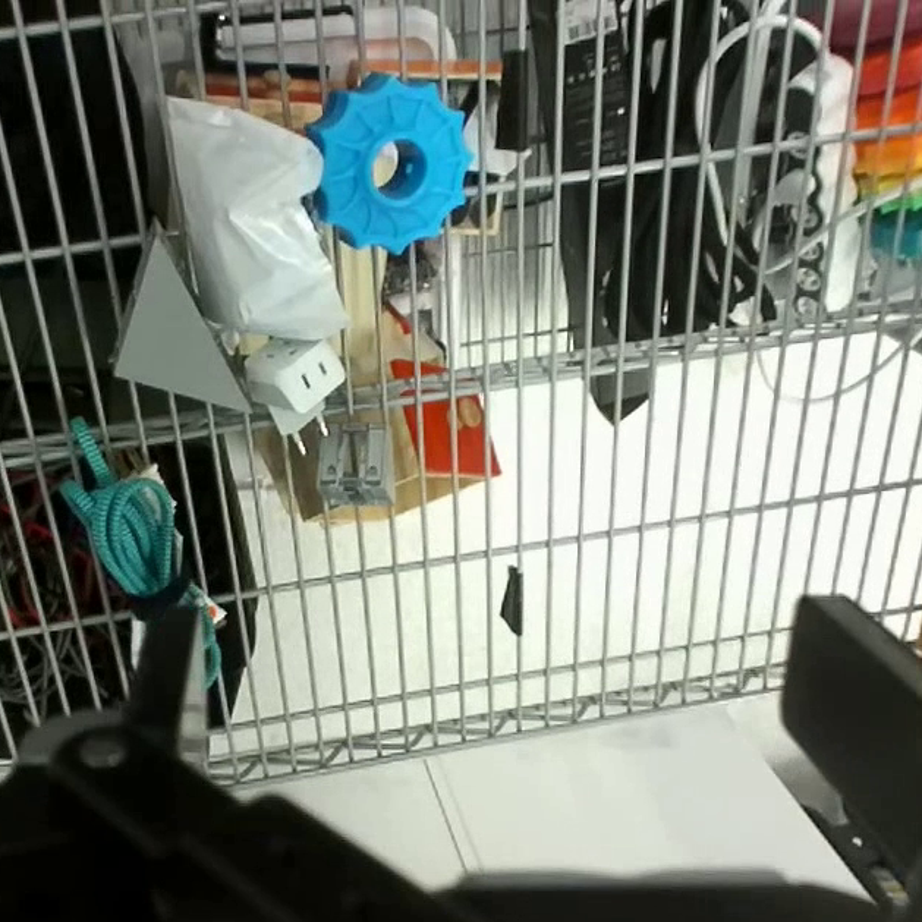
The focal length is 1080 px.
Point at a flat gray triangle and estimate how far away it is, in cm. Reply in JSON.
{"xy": [173, 340], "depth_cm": 53.9}
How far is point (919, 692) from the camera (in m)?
0.128
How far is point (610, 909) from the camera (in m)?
0.093
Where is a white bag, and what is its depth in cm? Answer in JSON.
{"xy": [246, 222], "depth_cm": 50.1}
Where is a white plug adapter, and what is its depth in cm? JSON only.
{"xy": [298, 378], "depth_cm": 55.7}
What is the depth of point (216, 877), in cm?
8.8
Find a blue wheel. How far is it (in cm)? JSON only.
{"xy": [392, 160], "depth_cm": 52.4}
